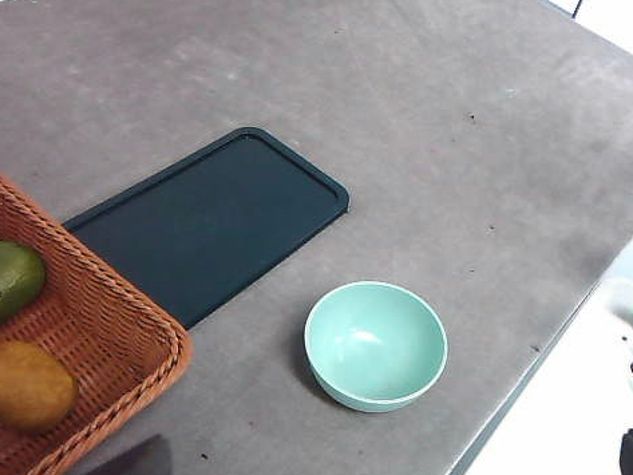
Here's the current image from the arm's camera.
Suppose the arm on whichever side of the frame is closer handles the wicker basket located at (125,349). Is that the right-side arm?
no
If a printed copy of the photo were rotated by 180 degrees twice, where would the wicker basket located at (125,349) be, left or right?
left
